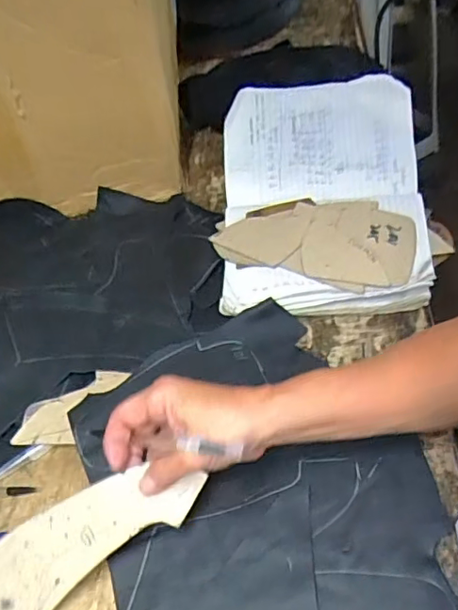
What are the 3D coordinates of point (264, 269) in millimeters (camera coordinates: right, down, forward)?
(38, -25, 545)

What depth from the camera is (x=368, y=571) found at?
0.35m

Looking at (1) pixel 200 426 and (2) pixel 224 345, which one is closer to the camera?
(1) pixel 200 426

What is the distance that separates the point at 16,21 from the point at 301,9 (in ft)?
1.79

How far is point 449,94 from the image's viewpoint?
5.802 feet

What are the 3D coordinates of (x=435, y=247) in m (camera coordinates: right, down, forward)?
(0.204, -0.049, 0.538)

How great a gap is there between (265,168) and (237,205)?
4.9 centimetres

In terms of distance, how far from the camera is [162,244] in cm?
62.9

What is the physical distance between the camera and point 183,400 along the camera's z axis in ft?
1.19

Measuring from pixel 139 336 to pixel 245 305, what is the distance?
10.4 centimetres

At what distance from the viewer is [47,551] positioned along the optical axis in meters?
0.37

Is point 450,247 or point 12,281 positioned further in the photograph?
point 12,281

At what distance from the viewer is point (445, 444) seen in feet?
1.37

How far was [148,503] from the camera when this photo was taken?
375 mm

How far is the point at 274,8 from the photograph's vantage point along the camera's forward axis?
0.93 meters

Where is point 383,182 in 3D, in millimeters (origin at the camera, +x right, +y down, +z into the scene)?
(164, -117, 594)

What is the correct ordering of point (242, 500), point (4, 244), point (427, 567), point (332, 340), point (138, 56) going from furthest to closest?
point (4, 244), point (138, 56), point (332, 340), point (242, 500), point (427, 567)

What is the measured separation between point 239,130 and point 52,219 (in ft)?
0.76

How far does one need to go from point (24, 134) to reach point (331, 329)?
1.181 ft

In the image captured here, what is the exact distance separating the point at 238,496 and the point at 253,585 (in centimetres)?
7.3

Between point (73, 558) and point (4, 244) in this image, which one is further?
point (4, 244)

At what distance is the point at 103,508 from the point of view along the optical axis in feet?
1.22

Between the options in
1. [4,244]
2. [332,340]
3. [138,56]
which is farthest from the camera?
[4,244]
